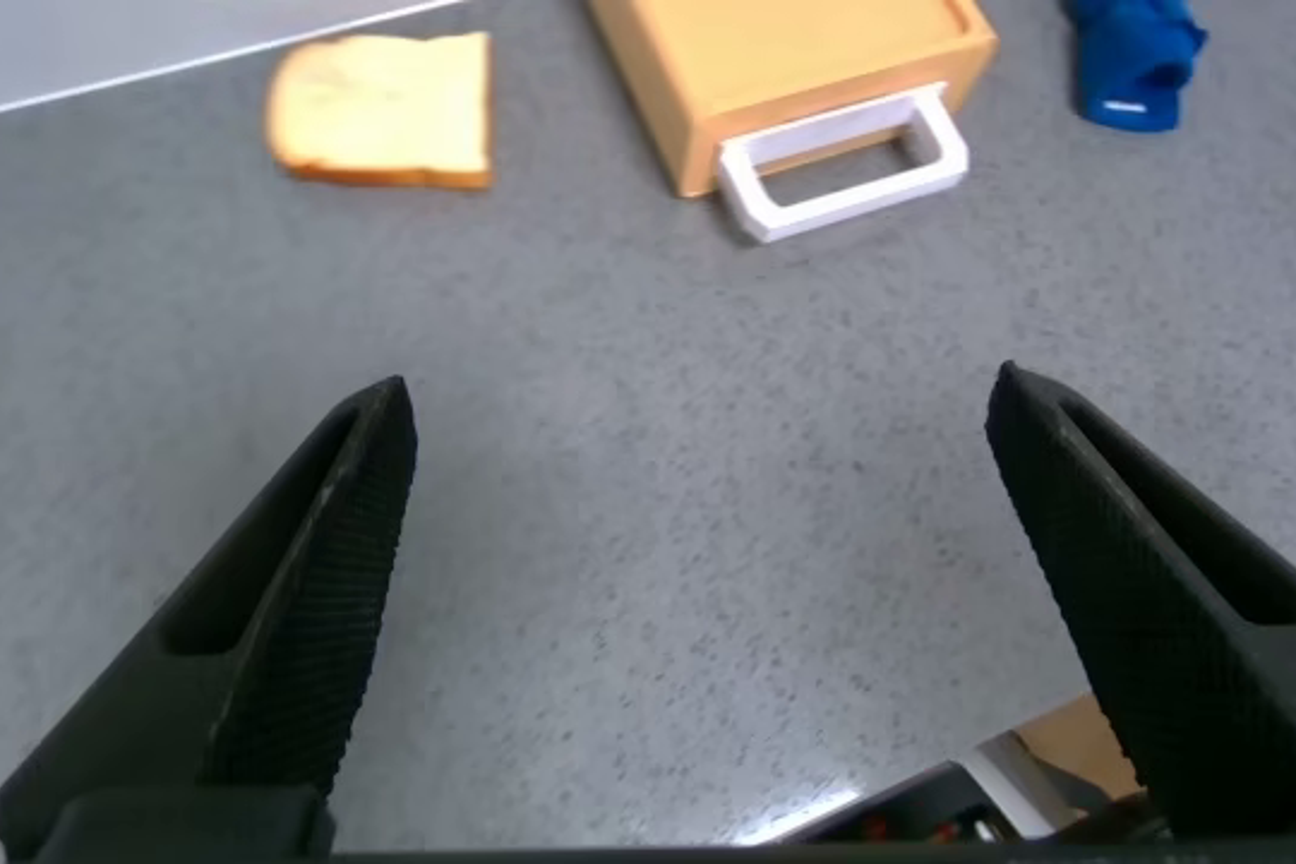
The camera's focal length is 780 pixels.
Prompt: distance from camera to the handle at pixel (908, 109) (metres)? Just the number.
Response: 0.473

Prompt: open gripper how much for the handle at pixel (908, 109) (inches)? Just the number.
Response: 2.5

